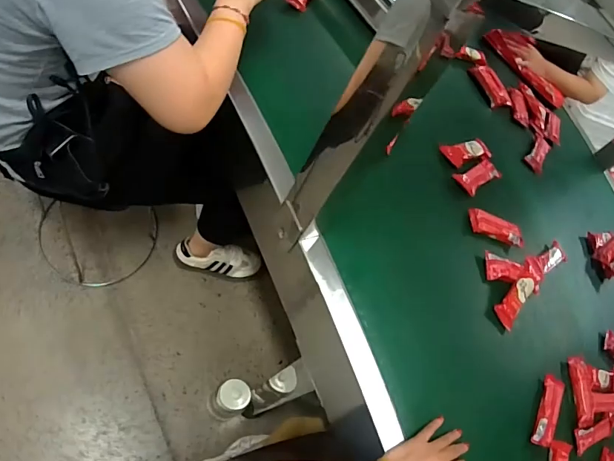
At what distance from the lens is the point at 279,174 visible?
69.5 cm

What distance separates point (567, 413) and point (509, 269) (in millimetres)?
303

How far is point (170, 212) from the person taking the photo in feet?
4.367

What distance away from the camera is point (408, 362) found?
0.650m

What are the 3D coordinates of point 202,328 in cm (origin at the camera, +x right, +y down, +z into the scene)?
(-27.8, 26.1, 117.7)

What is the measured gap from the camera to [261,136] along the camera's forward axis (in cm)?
71.2

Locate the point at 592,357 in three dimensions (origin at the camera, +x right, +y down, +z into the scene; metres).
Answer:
(0.620, 0.230, 0.804)

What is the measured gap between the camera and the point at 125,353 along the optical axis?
1.071 metres

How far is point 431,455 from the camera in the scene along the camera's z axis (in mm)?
530

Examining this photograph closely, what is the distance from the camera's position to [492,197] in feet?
2.848

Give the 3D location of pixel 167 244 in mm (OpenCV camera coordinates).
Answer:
(-398, 35, 1268)

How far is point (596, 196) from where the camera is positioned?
41.67 inches

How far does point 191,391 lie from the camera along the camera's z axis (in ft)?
3.601
